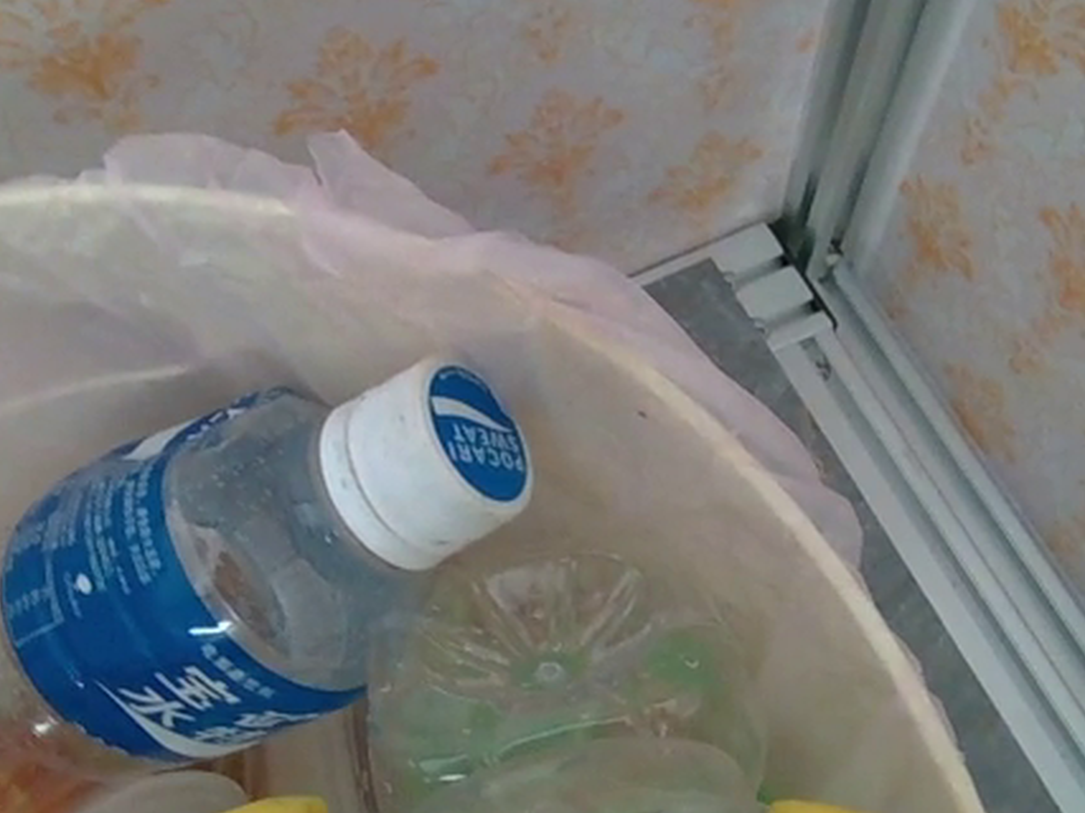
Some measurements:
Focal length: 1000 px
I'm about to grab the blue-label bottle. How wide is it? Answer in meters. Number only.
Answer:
0.055
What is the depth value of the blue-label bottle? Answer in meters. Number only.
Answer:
0.155
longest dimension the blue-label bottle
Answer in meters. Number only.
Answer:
0.097
